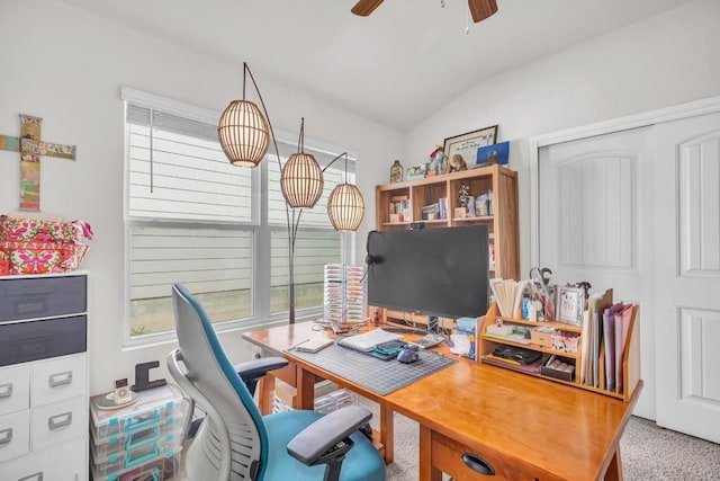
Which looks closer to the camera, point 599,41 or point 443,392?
point 443,392

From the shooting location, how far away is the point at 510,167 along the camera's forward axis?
2863mm

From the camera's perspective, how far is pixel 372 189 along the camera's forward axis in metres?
3.36

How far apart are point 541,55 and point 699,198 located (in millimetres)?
1502

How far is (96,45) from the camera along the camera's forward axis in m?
1.84

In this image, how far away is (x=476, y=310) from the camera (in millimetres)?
1496

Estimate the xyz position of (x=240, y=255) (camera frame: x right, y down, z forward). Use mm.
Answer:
(-900, 110, 2502)

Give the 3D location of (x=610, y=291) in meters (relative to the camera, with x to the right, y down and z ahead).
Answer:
(0.96, 0.19, 1.28)

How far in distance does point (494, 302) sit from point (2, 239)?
7.05 ft

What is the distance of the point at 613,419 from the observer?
3.09 ft

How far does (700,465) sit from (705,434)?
0.34m

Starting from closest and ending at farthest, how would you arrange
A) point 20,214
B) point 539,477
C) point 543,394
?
1. point 539,477
2. point 543,394
3. point 20,214

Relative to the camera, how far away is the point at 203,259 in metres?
2.31

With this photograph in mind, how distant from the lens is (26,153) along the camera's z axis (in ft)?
5.37

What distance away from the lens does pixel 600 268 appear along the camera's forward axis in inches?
96.7

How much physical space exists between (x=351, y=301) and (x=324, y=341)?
1.48 ft

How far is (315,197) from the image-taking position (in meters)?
1.86

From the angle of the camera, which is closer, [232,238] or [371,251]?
[371,251]

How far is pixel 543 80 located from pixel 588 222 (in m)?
1.19

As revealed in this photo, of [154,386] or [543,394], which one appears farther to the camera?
[154,386]

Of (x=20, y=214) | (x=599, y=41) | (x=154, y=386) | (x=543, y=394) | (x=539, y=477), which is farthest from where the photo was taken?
(x=599, y=41)

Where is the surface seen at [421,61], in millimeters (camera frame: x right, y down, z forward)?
(488, -1424, 2652)

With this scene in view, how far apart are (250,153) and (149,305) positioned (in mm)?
1277
